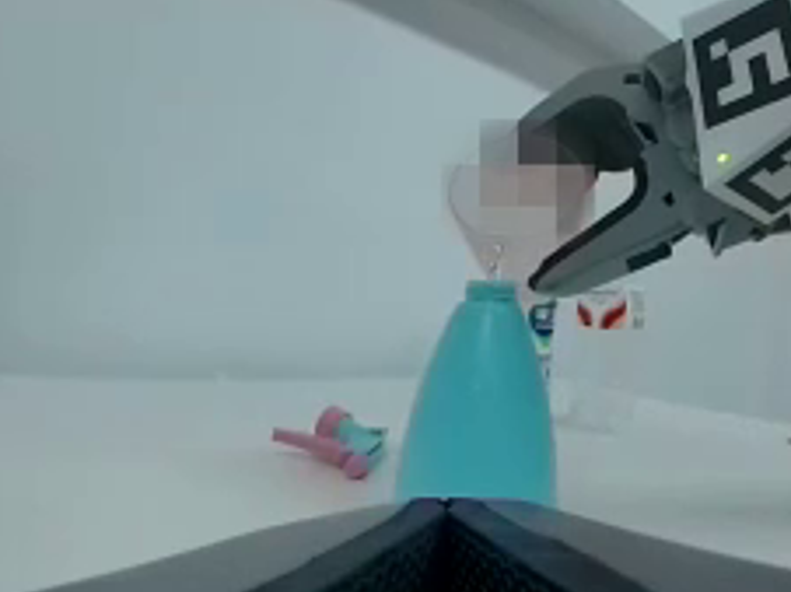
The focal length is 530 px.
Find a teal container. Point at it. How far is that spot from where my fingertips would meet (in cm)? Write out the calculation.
Where the fingertips would meet: at (476, 486), depth ≈ 11.0 cm
Teal container: at (481, 436), depth ≈ 23.2 cm
Ahead = object depth - fingertip depth = 23.2 - 11.0 = 12.2 cm
Right of the fingertips ≈ 1.1 cm
Down from the fingertips ≈ 3.5 cm
Distance = √(ahead² + right² + down²) = √(12.2² + 1.1² + 3.5²) = 12.7 cm
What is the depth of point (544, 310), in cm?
65.0
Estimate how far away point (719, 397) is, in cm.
148.3
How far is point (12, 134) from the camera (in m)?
0.510
